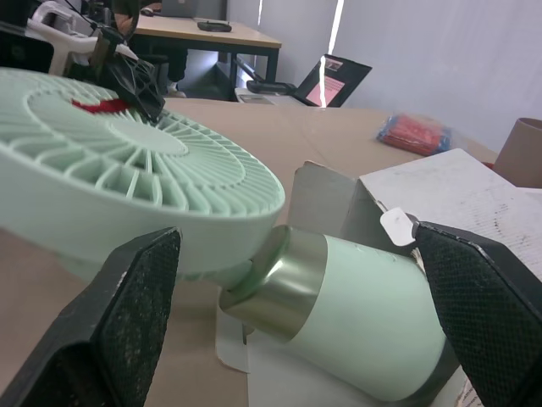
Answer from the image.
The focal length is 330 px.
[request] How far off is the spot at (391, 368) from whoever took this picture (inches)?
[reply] 6.0 inches
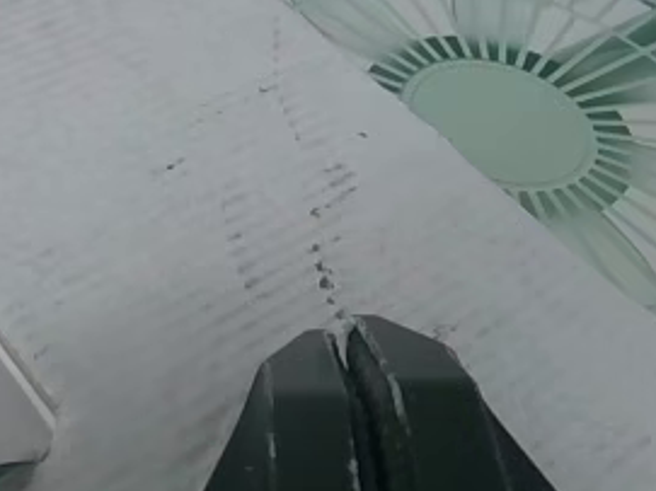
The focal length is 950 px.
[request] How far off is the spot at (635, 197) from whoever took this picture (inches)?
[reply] 5.6 inches
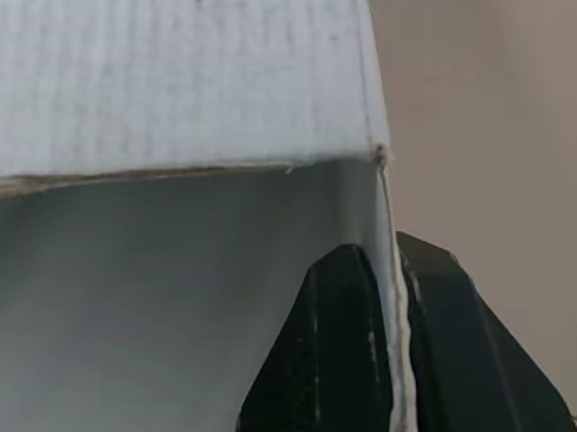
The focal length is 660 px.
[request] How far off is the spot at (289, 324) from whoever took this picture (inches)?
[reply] 2.8 inches
